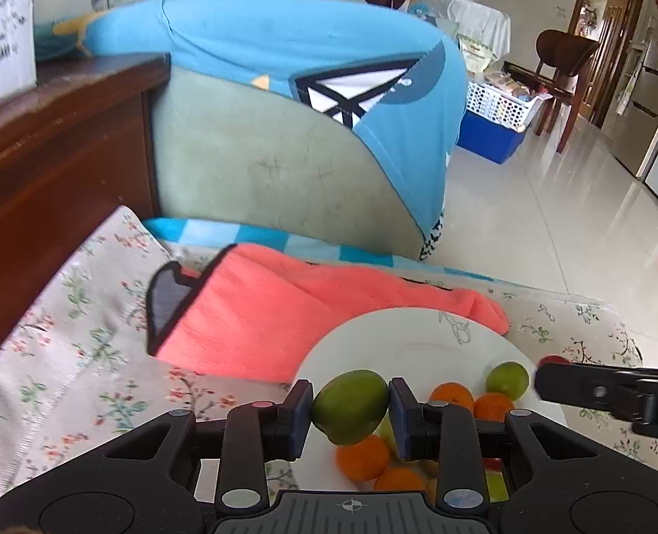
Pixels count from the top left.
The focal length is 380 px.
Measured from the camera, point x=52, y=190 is twenty-four centimetres away.
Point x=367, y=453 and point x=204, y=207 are thirty-three centimetres apart.
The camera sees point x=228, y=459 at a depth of seven centimetres.
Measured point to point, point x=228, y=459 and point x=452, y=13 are two hundred forty-eight centimetres apart.
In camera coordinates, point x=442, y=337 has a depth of twenty-nine centimetres.
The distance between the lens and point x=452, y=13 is one hundred eighty-four centimetres.
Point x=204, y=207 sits forty-two centimetres from the camera.
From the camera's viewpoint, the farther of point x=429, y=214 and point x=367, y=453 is point x=429, y=214.
